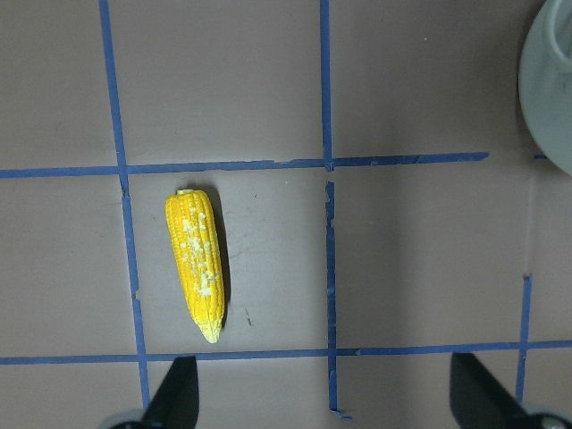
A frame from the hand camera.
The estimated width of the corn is 4.8 cm.
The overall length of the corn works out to 18.6 cm.
